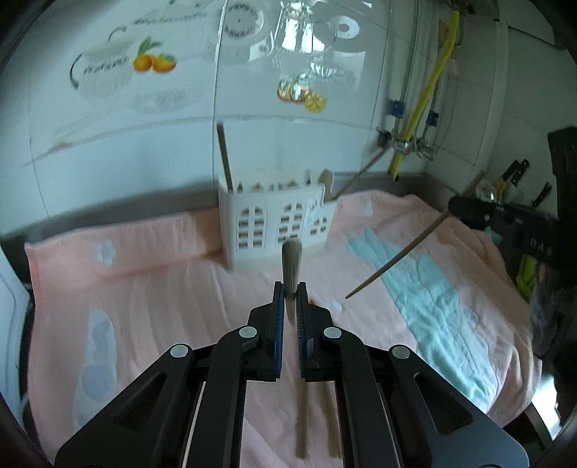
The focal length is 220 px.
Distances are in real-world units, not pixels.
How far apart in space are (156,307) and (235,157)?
0.266m

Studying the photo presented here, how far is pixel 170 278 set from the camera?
1.018 ft

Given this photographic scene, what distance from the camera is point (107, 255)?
27.2cm

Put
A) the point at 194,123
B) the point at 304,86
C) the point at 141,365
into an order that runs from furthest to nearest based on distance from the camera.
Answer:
the point at 304,86 → the point at 194,123 → the point at 141,365

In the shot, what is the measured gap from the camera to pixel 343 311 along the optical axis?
1.025 ft

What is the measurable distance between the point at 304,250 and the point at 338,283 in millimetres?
83

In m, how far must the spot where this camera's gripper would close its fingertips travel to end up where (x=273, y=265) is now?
0.242

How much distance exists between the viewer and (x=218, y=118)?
0.292m

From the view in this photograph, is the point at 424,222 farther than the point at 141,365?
Yes

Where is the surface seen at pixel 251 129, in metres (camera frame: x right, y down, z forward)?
(-0.062, -0.167, 0.327)

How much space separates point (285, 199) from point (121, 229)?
260 millimetres

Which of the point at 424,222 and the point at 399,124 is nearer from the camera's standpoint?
the point at 399,124

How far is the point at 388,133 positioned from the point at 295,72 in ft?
0.882

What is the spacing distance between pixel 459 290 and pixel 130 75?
2.265 feet

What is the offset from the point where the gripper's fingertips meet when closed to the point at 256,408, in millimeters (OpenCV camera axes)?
(-36, 156, 53)

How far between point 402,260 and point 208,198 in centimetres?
39.7

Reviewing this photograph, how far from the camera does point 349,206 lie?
0.481m

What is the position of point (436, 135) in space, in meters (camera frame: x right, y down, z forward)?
(0.466, -0.313, 0.550)

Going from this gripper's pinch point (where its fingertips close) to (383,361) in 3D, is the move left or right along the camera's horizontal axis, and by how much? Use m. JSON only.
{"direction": "right", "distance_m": 0.033}

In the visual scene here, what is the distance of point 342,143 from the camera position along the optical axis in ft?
1.395

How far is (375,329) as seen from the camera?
287 millimetres

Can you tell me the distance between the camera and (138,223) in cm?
28.4

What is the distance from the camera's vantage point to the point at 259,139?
0.344 metres

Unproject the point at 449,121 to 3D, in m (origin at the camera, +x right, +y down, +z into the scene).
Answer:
(0.487, -0.344, 0.487)

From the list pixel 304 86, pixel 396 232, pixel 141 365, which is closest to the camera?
pixel 141 365

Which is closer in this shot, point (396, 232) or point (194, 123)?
point (194, 123)

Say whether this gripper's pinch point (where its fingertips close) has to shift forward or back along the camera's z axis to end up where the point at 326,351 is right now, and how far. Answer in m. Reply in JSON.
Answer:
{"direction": "back", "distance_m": 0.059}
